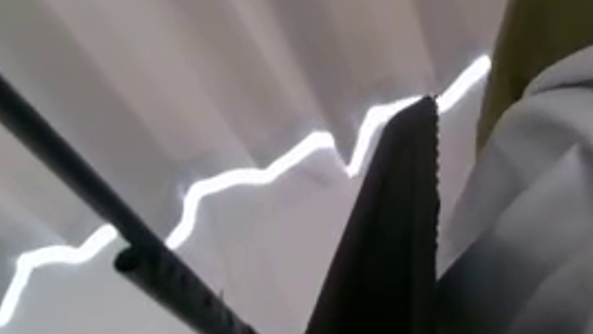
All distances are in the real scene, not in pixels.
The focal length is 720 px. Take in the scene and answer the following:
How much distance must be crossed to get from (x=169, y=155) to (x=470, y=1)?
0.70 metres

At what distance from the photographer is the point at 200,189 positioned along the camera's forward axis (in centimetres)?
163.7

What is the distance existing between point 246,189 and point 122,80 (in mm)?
379

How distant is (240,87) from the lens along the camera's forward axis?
4.789 ft

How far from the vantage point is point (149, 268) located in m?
0.63

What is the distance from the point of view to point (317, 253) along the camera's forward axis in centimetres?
146.5

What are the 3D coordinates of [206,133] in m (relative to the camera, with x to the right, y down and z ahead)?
(-0.177, -0.070, 1.540)

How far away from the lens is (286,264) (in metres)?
1.48

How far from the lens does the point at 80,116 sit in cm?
137.8

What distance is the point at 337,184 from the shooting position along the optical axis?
1.54 meters

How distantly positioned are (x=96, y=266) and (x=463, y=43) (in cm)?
92.1

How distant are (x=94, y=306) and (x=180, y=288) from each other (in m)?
0.99

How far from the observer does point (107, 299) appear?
1.58 meters

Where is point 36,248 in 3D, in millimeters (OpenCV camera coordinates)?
(-549, 175, 1670)

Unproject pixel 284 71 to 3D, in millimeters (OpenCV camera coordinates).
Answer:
(-19, -190, 1450)

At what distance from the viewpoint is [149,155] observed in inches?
60.18
